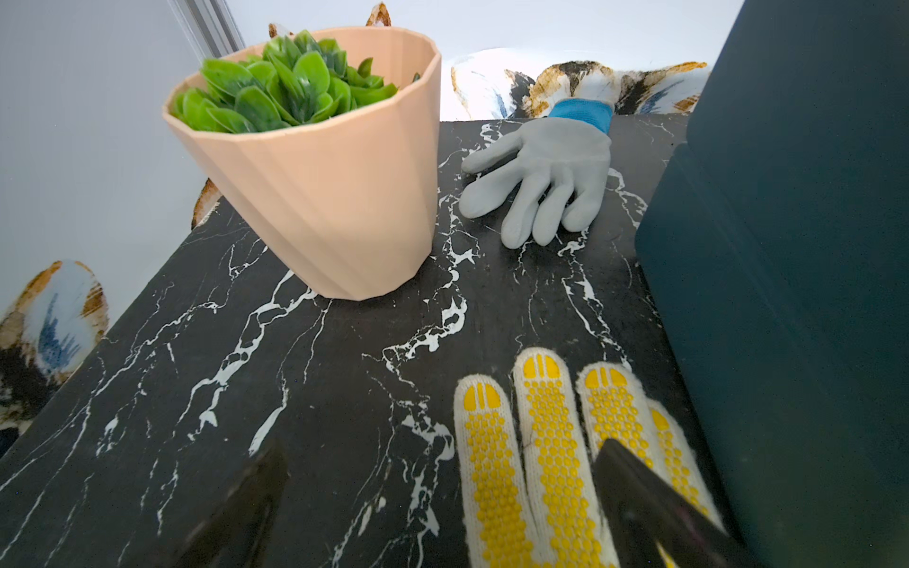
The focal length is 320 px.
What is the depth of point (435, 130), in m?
0.168
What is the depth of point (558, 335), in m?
0.193
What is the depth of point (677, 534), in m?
0.067
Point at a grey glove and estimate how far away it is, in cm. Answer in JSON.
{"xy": [560, 146], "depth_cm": 27.8}
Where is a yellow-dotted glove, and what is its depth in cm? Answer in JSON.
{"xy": [538, 523], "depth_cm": 13.1}
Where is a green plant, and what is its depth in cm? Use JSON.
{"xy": [295, 85], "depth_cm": 14.2}
